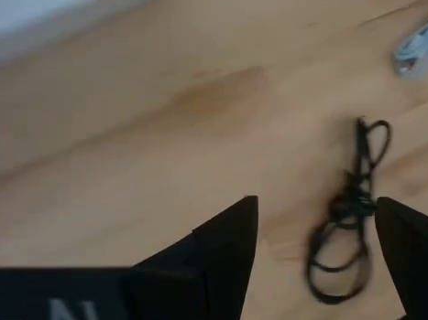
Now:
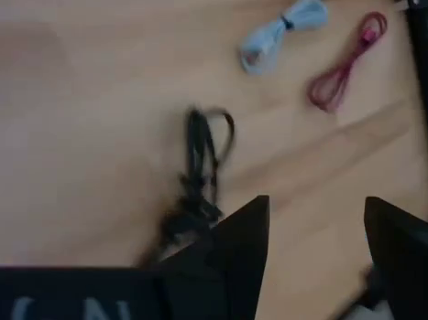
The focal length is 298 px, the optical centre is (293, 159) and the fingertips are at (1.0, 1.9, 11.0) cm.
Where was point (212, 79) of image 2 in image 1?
[370, 88]
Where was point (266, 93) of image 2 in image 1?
[414, 93]
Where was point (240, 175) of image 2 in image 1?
[390, 165]
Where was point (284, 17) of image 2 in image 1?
out of view
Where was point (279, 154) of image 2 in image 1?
[423, 146]
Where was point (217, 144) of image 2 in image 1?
[374, 149]
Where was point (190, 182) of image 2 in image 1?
[353, 178]
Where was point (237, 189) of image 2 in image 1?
[387, 177]
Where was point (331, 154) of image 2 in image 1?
out of view
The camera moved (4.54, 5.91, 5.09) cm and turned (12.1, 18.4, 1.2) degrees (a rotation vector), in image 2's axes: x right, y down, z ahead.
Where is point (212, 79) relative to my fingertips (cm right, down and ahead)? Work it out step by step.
Same point in image 1: (370, 88)
Lens distortion: small
Corrected for the turn = (370, 88) rotated by (-12.1, -18.4, -1.2) degrees = (271, 153)
Shift in y = 153 - 79 = 74 px
Pixels from centre = 153 - 159 = -6 px
Depth = (focal length * move down - pixels from centre * move ahead) / shift = (298 * 5.91 - (-6) * 5.09) / 74 = (1761.18 - (-30.54)) / 74 = 1791.72 / 74 = 24.2 cm
Right of the camera: about -6.7 cm
Down from the camera: about -6.6 cm
From the fingertips = (right, down, depth) - fingertips = (-6.7, -6.6, 24.2) - (1.0, 1.9, 11.0) = (-7.7, -8.5, 13.2) cm
Between the fingers? no
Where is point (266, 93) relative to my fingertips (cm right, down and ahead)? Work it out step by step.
Same point in image 1: (414, 93)
Lens distortion: small
Corrected for the turn = (414, 93) rotated by (-12.1, -18.4, -1.2) degrees = (310, 158)
Shift in y = 158 - 93 = 65 px
Pixels from centre = 158 - 159 = -1 px
Depth = (focal length * move down - pixels from centre * move ahead) / shift = (298 * 5.91 - (-1) * 5.09) / 65 = (1761.18 - (-5.09)) / 65 = 1766.27 / 65 = 27.2 cm
Right of the camera = (x - centre x) * depth / focal length = (266 - 293) * 27.2 / 298 = -2.5 cm
Down from the camera = (y - centre y) * depth / focal length = (93 - 159) * 27.2 / 298 = -6.0 cm
From the fingertips = (right, down, depth) - fingertips = (-2.5, -6.0, 27.2) - (1.0, 1.9, 11.0) = (-3.5, -7.9, 16.2) cm
Between the fingers? no
